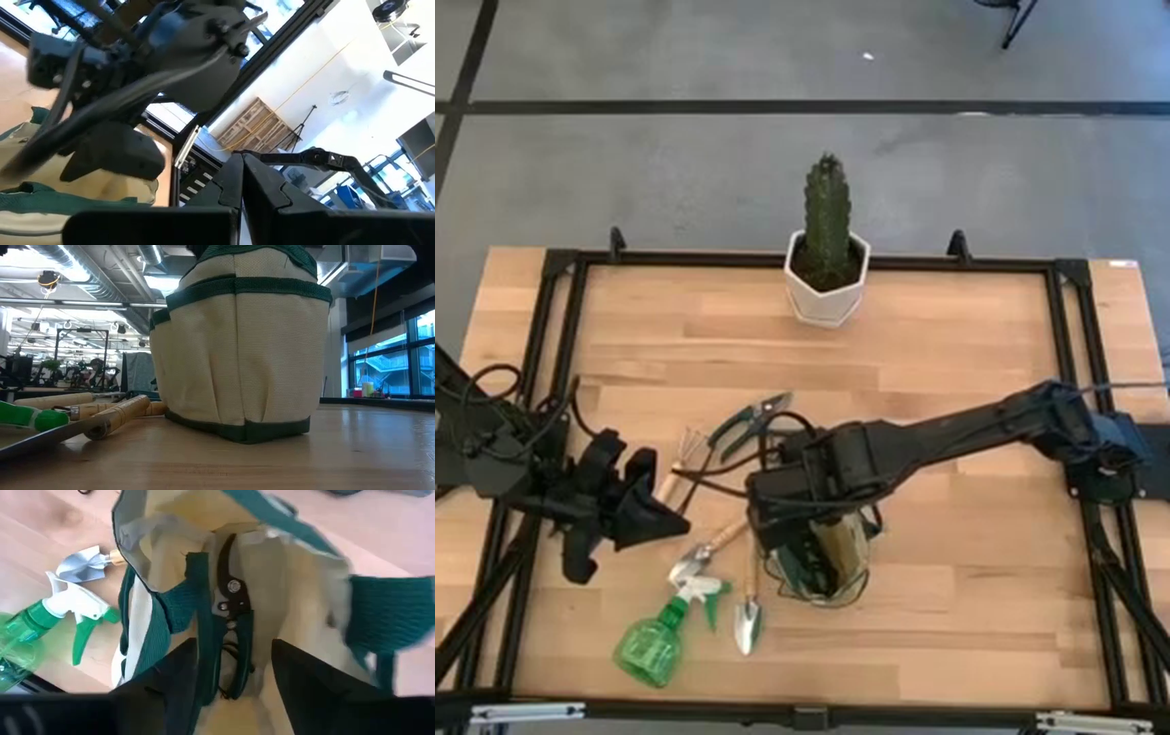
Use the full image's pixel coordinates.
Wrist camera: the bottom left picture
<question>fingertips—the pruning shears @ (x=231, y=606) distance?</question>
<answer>12.2 centimetres</answer>
